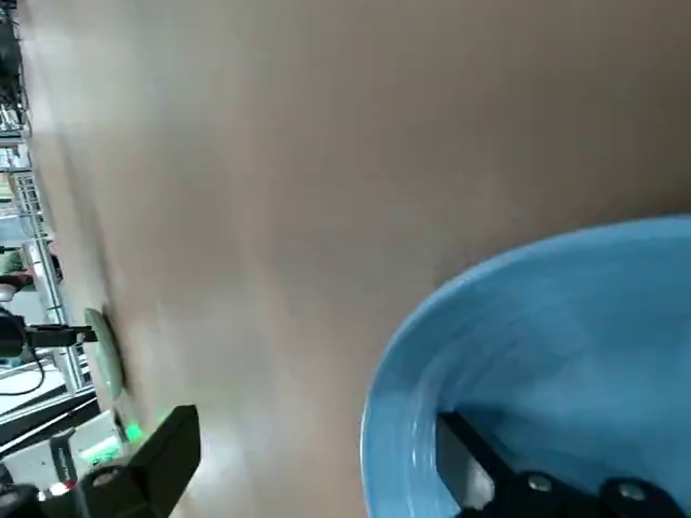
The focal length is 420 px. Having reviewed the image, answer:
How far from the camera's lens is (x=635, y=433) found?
100 mm

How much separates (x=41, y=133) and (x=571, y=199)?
1336mm

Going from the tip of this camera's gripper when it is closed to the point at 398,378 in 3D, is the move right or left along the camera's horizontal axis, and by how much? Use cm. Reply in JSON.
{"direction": "right", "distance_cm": 2.5}

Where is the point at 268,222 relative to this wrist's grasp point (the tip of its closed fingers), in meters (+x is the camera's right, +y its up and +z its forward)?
(-0.032, 0.074, 0.059)

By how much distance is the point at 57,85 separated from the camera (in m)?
0.679

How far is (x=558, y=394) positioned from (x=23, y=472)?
1.241m

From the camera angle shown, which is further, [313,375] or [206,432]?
[206,432]

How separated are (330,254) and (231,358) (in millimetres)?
165

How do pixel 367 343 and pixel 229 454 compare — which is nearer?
pixel 367 343

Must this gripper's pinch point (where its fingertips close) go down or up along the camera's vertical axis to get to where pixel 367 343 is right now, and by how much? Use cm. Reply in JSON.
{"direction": "up", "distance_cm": 2.1}

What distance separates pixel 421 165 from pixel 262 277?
132mm

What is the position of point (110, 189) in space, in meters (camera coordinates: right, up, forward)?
(-0.296, 0.090, 0.521)

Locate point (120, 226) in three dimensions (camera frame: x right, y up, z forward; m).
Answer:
(-0.284, 0.044, 0.520)

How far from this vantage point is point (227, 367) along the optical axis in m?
0.315

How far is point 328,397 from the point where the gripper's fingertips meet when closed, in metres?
0.050

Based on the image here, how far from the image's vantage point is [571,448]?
0.114 m

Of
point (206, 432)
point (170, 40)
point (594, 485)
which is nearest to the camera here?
point (594, 485)

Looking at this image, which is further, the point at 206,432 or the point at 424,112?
the point at 206,432

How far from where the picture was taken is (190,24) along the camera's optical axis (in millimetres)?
236

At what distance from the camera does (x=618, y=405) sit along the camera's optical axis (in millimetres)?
102

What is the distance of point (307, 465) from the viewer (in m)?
0.242

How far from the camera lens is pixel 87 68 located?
0.477 metres

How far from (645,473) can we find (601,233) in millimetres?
62

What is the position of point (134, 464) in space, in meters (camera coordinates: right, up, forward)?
(-0.054, -0.052, 0.106)

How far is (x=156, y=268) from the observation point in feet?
1.382

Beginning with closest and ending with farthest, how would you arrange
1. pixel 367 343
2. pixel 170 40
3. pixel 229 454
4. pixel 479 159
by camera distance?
pixel 479 159, pixel 367 343, pixel 170 40, pixel 229 454

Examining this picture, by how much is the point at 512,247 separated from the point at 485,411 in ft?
0.179
